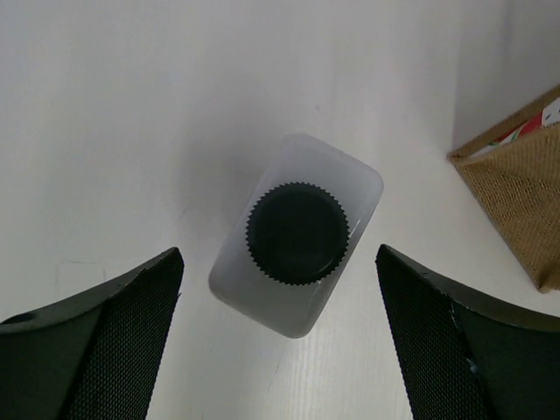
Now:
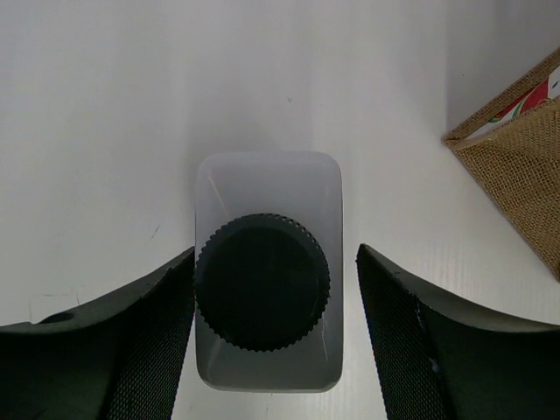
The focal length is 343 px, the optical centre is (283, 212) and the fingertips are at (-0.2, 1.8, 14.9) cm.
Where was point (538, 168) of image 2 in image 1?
[528, 187]
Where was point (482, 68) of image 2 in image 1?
[486, 98]
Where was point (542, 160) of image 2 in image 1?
[532, 180]
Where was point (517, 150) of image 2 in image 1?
[512, 170]
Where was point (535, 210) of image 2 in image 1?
[523, 224]
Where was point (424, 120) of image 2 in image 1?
[433, 137]
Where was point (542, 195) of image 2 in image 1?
[530, 211]
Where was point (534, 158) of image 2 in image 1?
[525, 178]
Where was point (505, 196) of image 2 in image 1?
[498, 210]
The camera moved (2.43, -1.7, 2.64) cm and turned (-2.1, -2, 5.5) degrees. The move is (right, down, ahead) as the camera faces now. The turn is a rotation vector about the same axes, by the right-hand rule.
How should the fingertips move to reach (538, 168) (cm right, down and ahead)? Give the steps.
In image 1: (528, 187)
Lens distortion: small
Without the rotation = (528, 187) rotated by (2.1, 2, -5.5) degrees = (543, 149)
Shift in y = 149 - 168 = -19 px
Pixels from centre = 149 - 212 = -63 px
Depth = (focal length * move down - pixels from centre * move ahead) / shift = (343 * (-1.7) - (-63) * 2.64) / (-19) = (-583.1 - (-166.32)) / (-19) = -416.78 / (-19) = 21.9 cm
Right of the camera ~ 16.5 cm
Down from the camera ~ -2.9 cm
From the fingertips = (right, down, depth) - fingertips = (16.5, -2.9, 21.9) - (-0.2, 1.8, 14.9) = (16.7, -4.7, 7.0) cm
Would closing now pinch that exact spot? no
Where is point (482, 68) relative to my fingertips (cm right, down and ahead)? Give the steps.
In image 1: (486, 98)
Lens distortion: small
Without the rotation = (486, 98) rotated by (2.1, 2, -5.5) degrees = (493, 61)
Shift in x = 493 - 482 = 11 px
Pixels from centre = 493 - 283 = 210 px
Depth = (focal length * move right - pixels from centre * move ahead) / shift = (343 * 2.43 - 210 * 2.64) / 11 = (833.49 - 554.4) / 11 = 279.09 / 11 = 25.4 cm
Right of the camera ~ 15.0 cm
Down from the camera ~ -10.8 cm
From the fingertips = (right, down, depth) - fingertips = (15.0, -10.8, 25.4) - (-0.2, 1.8, 14.9) = (15.2, -12.6, 10.5) cm
Would closing now pinch that exact spot? no
